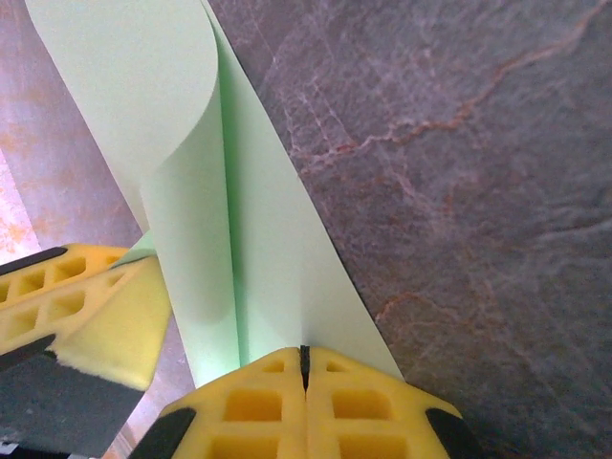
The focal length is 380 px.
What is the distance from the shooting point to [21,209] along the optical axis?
1.964 ft

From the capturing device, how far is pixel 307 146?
72 mm

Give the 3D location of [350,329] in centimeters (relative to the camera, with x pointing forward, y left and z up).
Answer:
(7.9, -0.9, -2.2)

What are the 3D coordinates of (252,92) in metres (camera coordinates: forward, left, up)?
(0.079, 0.012, 0.028)

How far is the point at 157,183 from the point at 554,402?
0.083 meters

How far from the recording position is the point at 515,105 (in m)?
0.044

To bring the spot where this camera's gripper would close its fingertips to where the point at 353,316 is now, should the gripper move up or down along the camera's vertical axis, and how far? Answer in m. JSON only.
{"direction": "up", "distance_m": 0.017}

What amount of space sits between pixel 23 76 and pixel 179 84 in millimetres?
238

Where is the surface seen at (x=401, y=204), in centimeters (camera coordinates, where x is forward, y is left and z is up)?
(6.1, -1.5, 0.4)

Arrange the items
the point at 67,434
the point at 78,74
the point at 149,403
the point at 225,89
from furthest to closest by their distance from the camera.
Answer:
the point at 149,403, the point at 78,74, the point at 67,434, the point at 225,89

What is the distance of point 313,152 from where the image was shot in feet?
0.235

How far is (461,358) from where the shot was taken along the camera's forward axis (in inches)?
2.40

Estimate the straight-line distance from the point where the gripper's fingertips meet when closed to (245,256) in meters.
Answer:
0.033

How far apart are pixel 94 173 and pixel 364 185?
181 millimetres

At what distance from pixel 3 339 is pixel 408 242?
0.369 feet

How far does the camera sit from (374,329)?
0.244 ft

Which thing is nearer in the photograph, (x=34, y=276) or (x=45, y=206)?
(x=34, y=276)

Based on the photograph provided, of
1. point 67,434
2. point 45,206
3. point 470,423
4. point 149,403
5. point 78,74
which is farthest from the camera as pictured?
point 45,206

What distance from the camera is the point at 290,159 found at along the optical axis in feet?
0.253

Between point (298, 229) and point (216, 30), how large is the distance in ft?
0.157

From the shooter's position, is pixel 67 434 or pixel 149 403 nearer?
pixel 67 434

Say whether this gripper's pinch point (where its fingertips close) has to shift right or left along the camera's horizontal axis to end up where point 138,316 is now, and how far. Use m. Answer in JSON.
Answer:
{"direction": "left", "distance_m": 0.053}

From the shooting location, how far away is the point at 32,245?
0.604 metres

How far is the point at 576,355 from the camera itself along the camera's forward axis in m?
0.048

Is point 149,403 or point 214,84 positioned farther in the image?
point 149,403

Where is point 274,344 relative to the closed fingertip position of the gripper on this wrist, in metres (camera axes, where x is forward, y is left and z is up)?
(0.012, 0.010, 0.002)

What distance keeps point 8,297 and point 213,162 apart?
8.9cm
